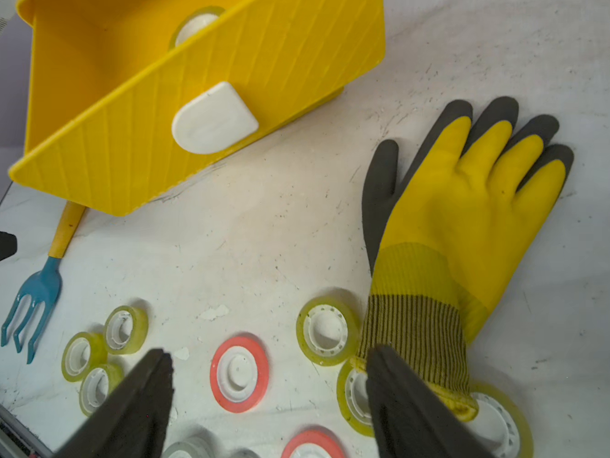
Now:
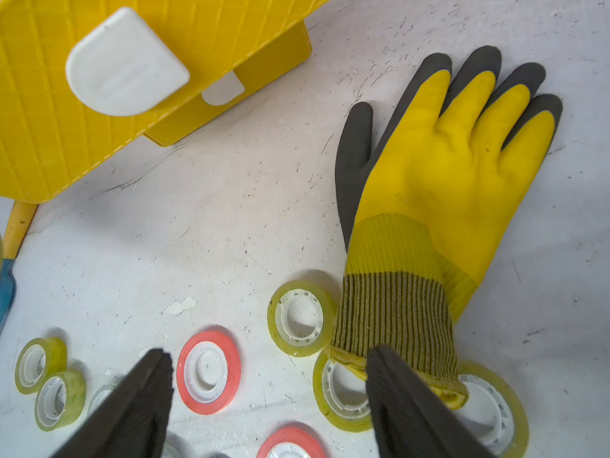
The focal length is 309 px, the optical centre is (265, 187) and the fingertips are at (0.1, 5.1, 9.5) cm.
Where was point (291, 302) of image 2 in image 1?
[318, 316]
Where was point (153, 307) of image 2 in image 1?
[189, 311]
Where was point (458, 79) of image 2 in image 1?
[478, 125]
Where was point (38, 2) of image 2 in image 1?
[163, 77]
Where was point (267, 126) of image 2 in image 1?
[299, 154]
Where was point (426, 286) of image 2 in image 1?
[443, 310]
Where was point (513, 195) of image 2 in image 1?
[525, 234]
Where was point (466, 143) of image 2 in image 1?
[484, 184]
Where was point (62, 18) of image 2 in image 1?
[175, 86]
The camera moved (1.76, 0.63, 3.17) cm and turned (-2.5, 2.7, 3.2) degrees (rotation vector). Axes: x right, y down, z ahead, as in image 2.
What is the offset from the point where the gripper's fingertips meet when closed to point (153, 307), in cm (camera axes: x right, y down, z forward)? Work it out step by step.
Match in image 1: (189, 311)
Lens distortion: small
With the camera's turn undone = (189, 311) rotated by (2.5, -2.7, -3.2) degrees = (181, 301)
Disparity in x = 181 - 153 = 28 px
Pixels from centre = 181 - 265 = -84 px
Depth = (focal length * move right - pixels from centre * move ahead) / disparity = (309 * 1.76 - (-84) * 3.17) / 28 = (543.84 - (-266.28)) / 28 = 810.12 / 28 = 28.9 cm
Right of the camera: about -10.5 cm
Down from the camera: about 10.5 cm
Offset = (right, down, depth) - fingertips = (-10.5, 10.5, 28.9) - (0.1, 5.1, 9.5) = (-10.6, 5.4, 19.4) cm
If I closed now, would that point be between the fingertips? no
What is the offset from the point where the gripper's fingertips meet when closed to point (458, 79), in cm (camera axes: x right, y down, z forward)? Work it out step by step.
Match in image 1: (478, 125)
Lens distortion: small, but non-square pixels can throw off triangulation
Depth: about 22.9 cm
Right of the camera: about 14.4 cm
Down from the camera: about -7.5 cm
Offset = (right, down, depth) - fingertips = (14.4, -7.5, 22.9) - (0.1, 5.1, 9.5) = (14.3, -12.6, 13.4) cm
If I closed now, would that point be between the fingertips? no
